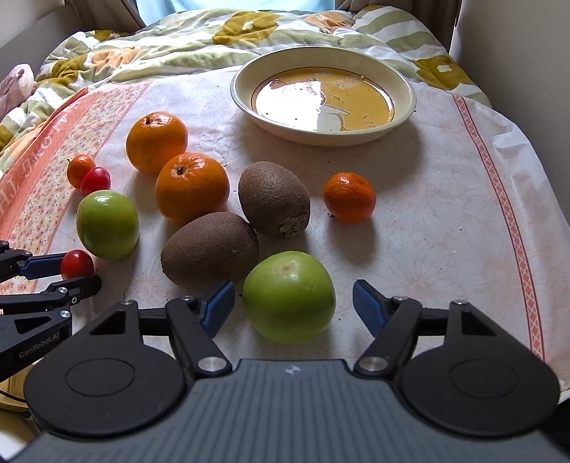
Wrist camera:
Please report the distance between the lens and pixel (423, 254). Report lengths in inches.
=> 7.4 in
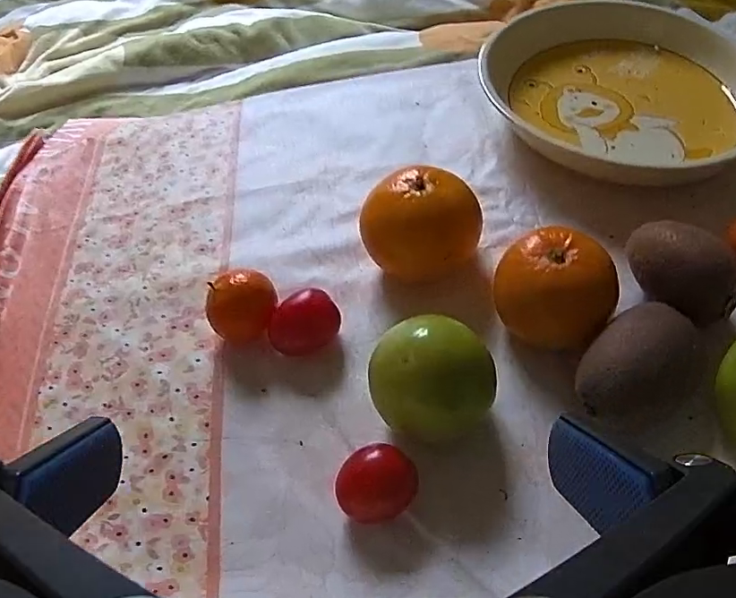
Please report the distance between the lens and pixel (510, 200). Report lengths in inches.
=> 14.7 in
